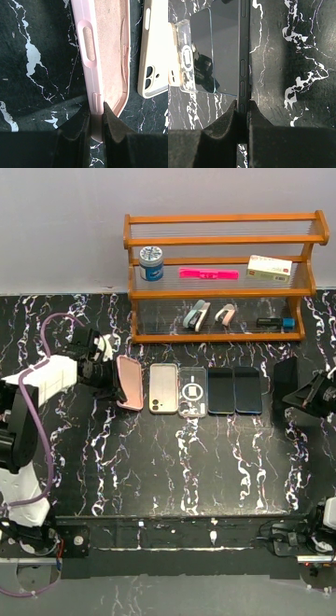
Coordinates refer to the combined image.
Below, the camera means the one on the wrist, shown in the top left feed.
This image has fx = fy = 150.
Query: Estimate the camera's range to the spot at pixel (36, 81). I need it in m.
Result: Approximately 0.139 meters.
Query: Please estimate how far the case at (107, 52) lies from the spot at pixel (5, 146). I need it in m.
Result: Approximately 0.123 meters.
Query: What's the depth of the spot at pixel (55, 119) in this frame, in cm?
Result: Approximately 16.5 centimeters.
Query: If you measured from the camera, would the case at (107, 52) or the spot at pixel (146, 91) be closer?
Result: The case at (107, 52).
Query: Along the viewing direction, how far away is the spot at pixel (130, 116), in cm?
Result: Approximately 21.2 centimeters.
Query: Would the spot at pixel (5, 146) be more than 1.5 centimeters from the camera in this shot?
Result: Yes.
